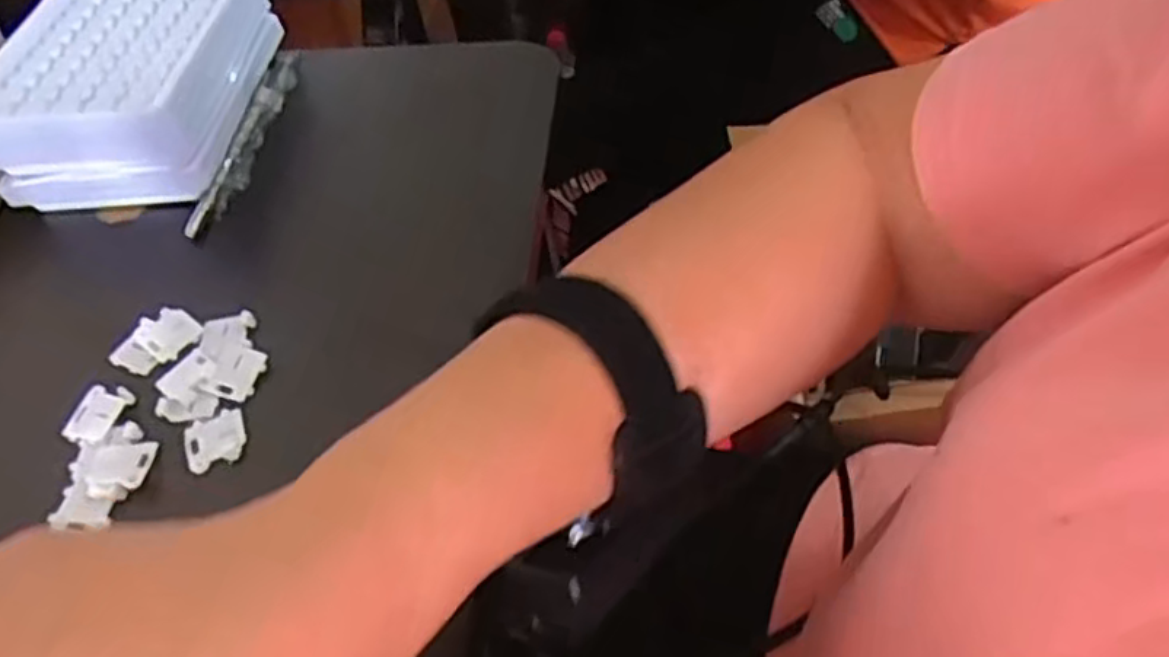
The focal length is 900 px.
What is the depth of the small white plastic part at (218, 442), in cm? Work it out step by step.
Edge pixels: (184, 452), (246, 429)
Physical size ≈ 2.4 cm
Size in pixels = √((246 − 184)² + (452 − 429)²) = 66 px
Depth = focal length × physical size ÷ size in pixels = 900 × 2.4 ÷ 66 = 32.7 cm
